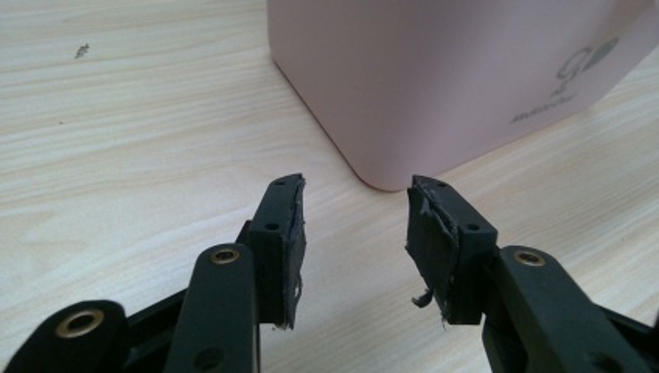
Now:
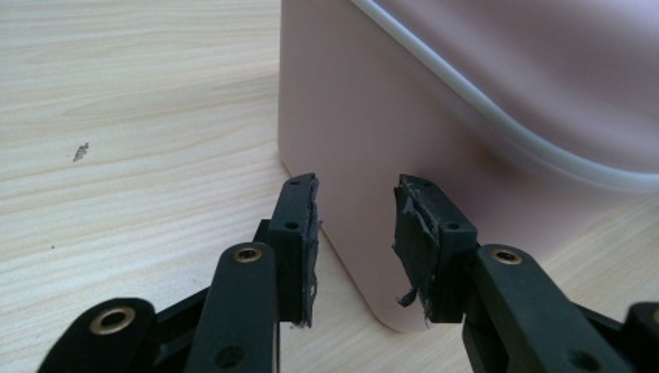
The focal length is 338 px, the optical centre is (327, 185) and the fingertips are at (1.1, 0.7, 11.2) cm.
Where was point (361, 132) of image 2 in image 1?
out of view
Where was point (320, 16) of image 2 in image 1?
out of view
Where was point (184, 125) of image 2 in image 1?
[179, 31]
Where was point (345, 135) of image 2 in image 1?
out of view
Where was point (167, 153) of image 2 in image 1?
[163, 53]
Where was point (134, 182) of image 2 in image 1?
[133, 75]
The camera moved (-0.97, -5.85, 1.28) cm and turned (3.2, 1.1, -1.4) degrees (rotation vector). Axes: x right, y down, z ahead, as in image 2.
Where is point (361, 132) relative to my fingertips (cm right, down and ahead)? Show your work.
Same point in image 1: out of view, so can't triangulate
Depth ≈ 12.7 cm
Right of the camera = (x - centre x) · depth / focal length = (361 - 327) · 12.7 / 338 = 1.3 cm
Down from the camera = (y - centre y) · depth / focal length = (132 - 185) · 12.7 / 338 = -2.0 cm
From the fingertips = (right, down, depth) - fingertips = (1.3, -2.0, 12.7) - (1.1, 0.7, 11.2) = (0.2, -2.7, 1.5) cm
If I closed now, would that point be between the fingertips? no
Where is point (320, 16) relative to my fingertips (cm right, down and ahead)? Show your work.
Same point in image 1: out of view, so can't triangulate
Depth ≈ 12.6 cm
Right of the camera = (x - centre x) · depth / focal length = (320 - 327) · 12.6 / 338 = -0.3 cm
Down from the camera = (y - centre y) · depth / focal length = (16 - 185) · 12.6 / 338 = -6.3 cm
From the fingertips = (right, down, depth) - fingertips = (-0.3, -6.3, 12.6) - (1.1, 0.7, 11.2) = (-1.4, -7.0, 1.4) cm
If I closed now, would that point be between the fingertips? no
